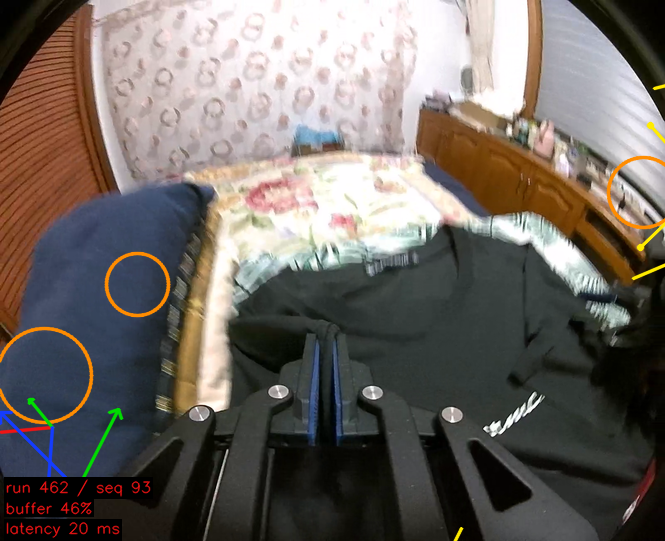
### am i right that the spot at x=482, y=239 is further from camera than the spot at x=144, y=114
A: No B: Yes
A

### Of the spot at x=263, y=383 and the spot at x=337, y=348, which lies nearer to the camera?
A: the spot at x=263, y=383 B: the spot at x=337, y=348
B

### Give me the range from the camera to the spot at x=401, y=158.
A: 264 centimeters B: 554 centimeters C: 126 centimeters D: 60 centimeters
C

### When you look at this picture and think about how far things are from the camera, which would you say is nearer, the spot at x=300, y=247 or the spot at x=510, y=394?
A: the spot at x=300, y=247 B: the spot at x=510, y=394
B

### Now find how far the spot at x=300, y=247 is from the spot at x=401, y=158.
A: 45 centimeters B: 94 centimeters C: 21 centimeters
B

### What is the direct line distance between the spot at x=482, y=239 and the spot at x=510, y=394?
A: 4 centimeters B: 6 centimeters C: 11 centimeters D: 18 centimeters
D

